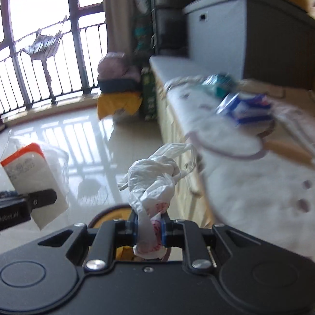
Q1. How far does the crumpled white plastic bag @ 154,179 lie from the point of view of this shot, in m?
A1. around 0.146 m

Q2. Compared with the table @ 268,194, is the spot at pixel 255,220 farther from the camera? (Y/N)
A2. N

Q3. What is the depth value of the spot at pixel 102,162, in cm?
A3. around 110.0 cm

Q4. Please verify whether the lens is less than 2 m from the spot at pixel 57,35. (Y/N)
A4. Y

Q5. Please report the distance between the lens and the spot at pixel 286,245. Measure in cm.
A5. around 12.6 cm

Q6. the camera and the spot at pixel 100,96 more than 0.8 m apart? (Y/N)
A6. Y

